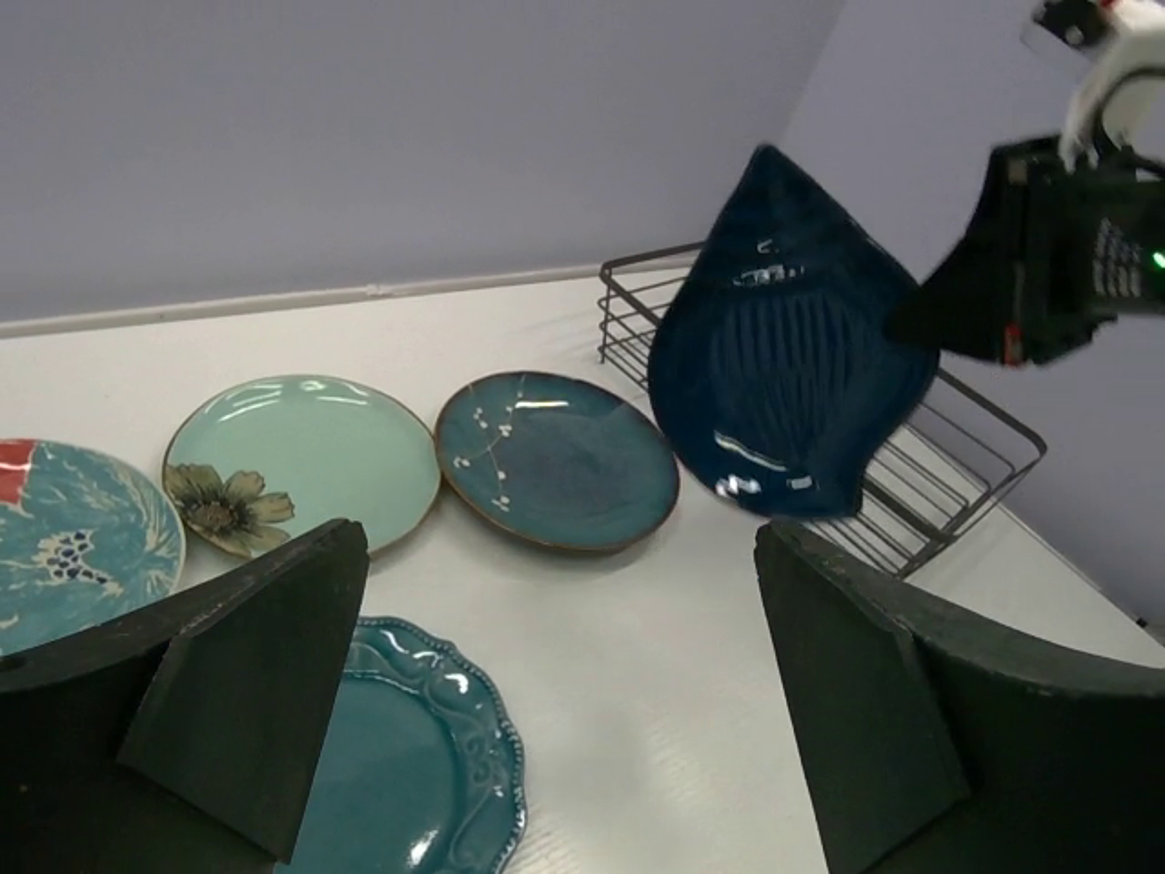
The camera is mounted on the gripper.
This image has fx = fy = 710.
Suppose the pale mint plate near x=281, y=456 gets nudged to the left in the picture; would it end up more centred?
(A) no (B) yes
(A) no

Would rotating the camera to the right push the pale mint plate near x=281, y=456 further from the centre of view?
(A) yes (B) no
(A) yes

